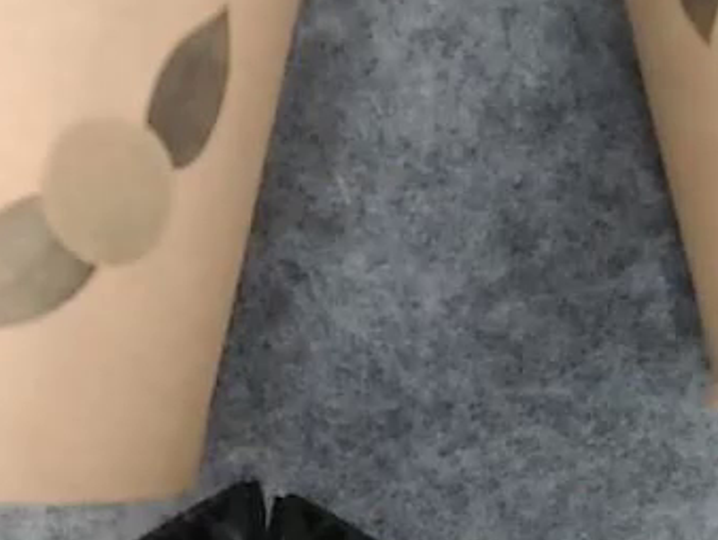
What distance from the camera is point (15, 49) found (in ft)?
0.278

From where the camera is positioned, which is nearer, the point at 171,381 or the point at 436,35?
the point at 171,381

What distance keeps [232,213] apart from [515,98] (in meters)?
0.061

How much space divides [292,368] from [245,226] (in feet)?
0.111

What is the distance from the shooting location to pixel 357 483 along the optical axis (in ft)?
0.445

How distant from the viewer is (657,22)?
12.2 cm

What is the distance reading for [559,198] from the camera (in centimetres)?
14.7

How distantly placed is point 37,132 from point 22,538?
0.069 meters

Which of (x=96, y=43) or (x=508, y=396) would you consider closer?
(x=96, y=43)

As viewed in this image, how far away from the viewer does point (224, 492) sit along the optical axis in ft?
0.401

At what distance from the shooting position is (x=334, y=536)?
116mm

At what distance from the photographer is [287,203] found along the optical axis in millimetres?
142

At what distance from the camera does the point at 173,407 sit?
0.330ft

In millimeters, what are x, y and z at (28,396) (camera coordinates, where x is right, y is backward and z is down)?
(-31, -89, 12)

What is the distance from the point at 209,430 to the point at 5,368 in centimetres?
5.0

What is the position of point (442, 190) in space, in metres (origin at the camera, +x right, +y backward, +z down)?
(0.012, -0.145, -0.012)

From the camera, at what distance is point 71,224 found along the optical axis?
0.293ft

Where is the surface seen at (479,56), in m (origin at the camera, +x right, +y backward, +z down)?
(0.018, -0.149, -0.032)

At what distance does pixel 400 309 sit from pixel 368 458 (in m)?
0.022

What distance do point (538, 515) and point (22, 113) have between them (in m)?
0.091

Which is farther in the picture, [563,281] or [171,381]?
[563,281]
